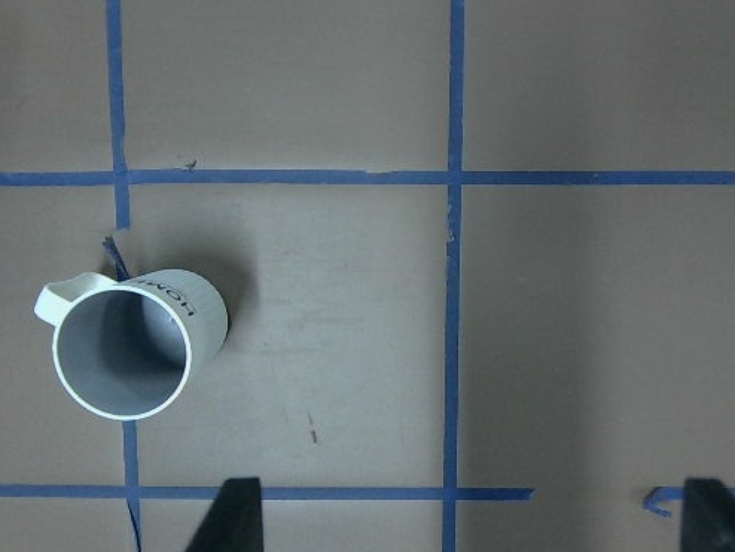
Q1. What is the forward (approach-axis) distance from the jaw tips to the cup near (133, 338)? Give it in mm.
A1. Roughly 338mm.

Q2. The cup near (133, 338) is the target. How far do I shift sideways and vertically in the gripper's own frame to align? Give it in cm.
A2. Left 21.9cm, then down 4.7cm.

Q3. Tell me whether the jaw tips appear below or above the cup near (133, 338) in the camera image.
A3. Below.

